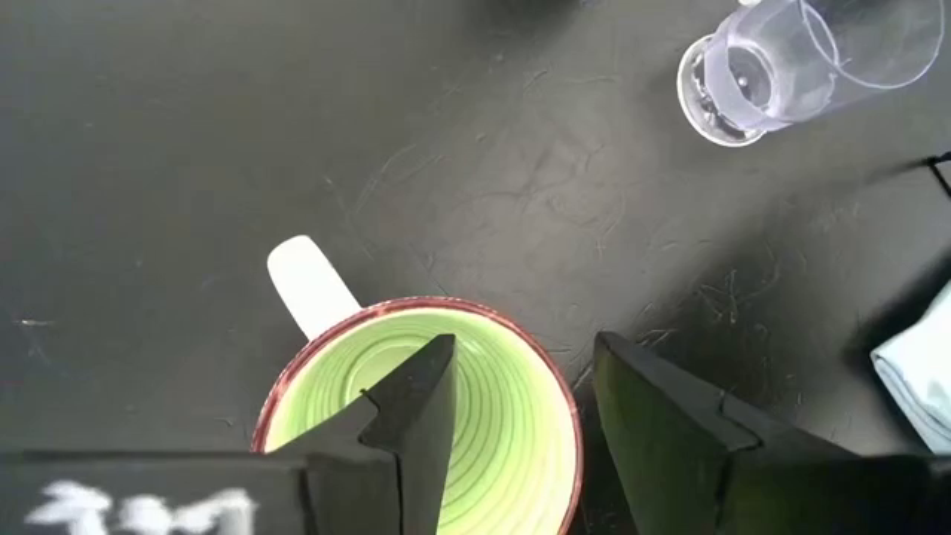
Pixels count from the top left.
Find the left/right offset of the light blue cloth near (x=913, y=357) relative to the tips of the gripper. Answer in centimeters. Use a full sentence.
Measured sideways from the fingers, the position of the light blue cloth near (x=913, y=357) is 24.0 cm right.
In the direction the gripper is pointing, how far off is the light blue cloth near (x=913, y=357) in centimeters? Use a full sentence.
Looking down the gripper's axis, the fingertips are behind the light blue cloth near (x=913, y=357) by 14.7 cm.
